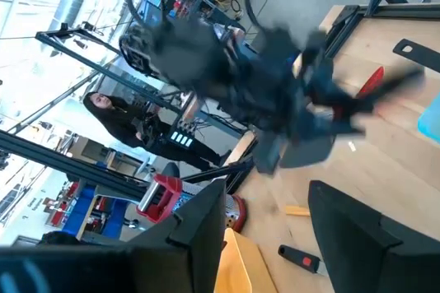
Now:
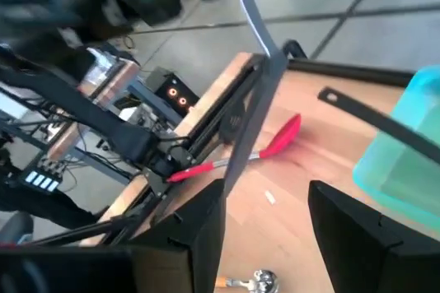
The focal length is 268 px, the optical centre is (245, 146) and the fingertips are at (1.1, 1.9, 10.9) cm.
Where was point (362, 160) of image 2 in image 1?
[430, 109]
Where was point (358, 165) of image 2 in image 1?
[423, 114]
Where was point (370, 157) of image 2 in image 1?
out of view
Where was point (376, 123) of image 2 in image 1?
out of view
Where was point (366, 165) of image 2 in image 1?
[434, 114]
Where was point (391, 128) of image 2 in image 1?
out of view
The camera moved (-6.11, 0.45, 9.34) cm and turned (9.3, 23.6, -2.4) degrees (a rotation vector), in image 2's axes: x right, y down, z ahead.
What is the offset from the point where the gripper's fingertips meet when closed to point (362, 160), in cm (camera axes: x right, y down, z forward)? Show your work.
Same point in image 1: (430, 109)
Lens distortion: small
Without the rotation = (430, 109) rotated by (-9.3, -23.6, 2.4) degrees = (297, 160)
Disparity in x = 297 - 362 = -65 px
Pixels from centre = 297 - 245 = 52 px
Depth = (focal length · move right - pixels from centre · move ahead) / disparity = (268 · (-6.11) - 52 · 9.34) / (-65) = (-1637.48 - 485.68) / (-65) = -2123.16 / (-65) = 32.7 cm
Right of the camera = (x - centre x) · depth / focal length = (362 - 245) · 32.7 / 268 = 14.3 cm
Down from the camera = (y - centre y) · depth / focal length = (160 - 146) · 32.7 / 268 = 1.7 cm
Offset = (right, down, depth) - fingertips = (14.3, 1.7, 32.7) - (1.1, 1.9, 10.9) = (13.2, -0.2, 21.8) cm
Between the fingers? no
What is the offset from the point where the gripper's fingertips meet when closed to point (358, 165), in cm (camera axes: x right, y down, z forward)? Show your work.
Same point in image 1: (423, 114)
Lens distortion: small
Without the rotation = (423, 114) rotated by (-9.3, -23.6, 2.4) degrees = (292, 164)
Disparity in x = 292 - 358 = -66 px
Pixels from centre = 292 - 245 = 47 px
Depth = (focal length · move right - pixels from centre · move ahead) / disparity = (268 · (-6.11) - 47 · 9.34) / (-66) = (-1637.48 - 438.98) / (-66) = -2076.46 / (-66) = 31.5 cm
Right of the camera = (x - centre x) · depth / focal length = (358 - 245) · 31.5 / 268 = 13.3 cm
Down from the camera = (y - centre y) · depth / focal length = (165 - 146) · 31.5 / 268 = 2.2 cm
Offset = (right, down, depth) - fingertips = (13.3, 2.2, 31.5) - (1.1, 1.9, 10.9) = (12.2, 0.3, 20.6) cm
Between the fingers? no
